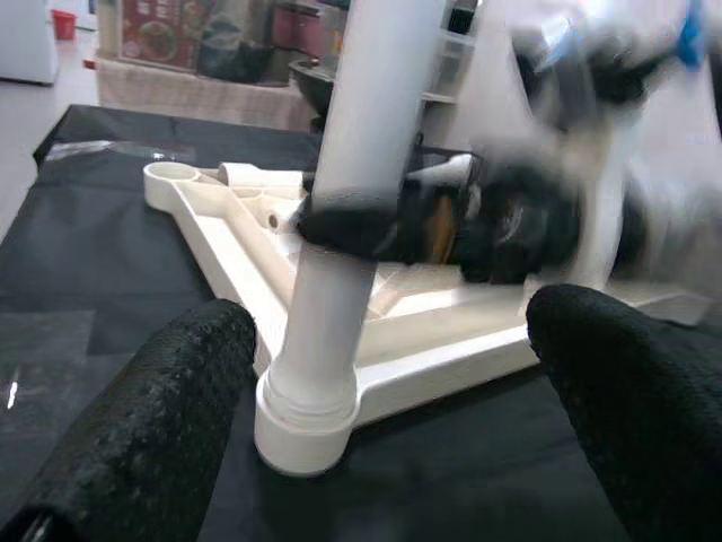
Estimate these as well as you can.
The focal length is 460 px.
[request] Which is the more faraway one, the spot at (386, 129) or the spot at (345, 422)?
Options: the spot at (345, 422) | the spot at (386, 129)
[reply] the spot at (345, 422)
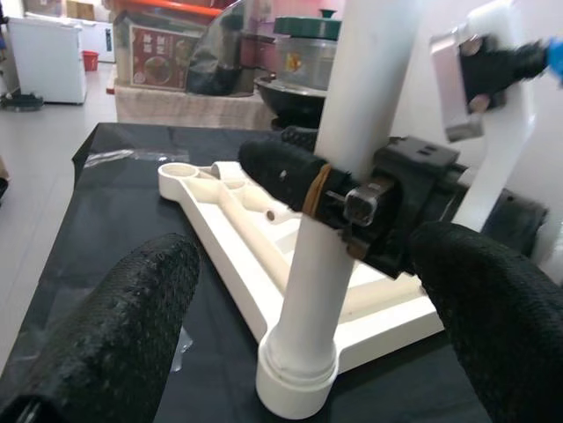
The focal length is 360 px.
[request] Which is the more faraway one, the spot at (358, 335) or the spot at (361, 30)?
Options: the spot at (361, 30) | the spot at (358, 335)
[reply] the spot at (358, 335)
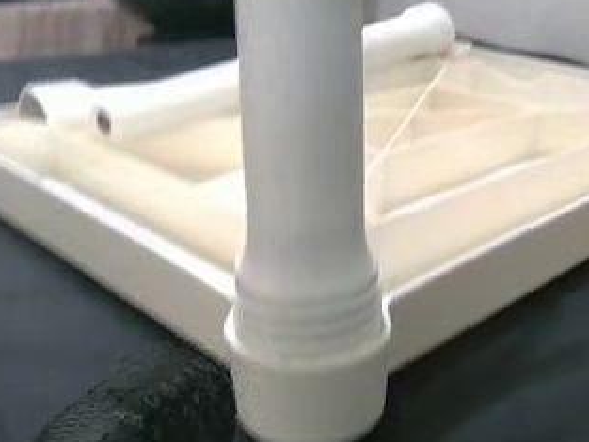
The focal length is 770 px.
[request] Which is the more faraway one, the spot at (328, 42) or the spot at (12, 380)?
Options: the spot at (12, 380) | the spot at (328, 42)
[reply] the spot at (12, 380)
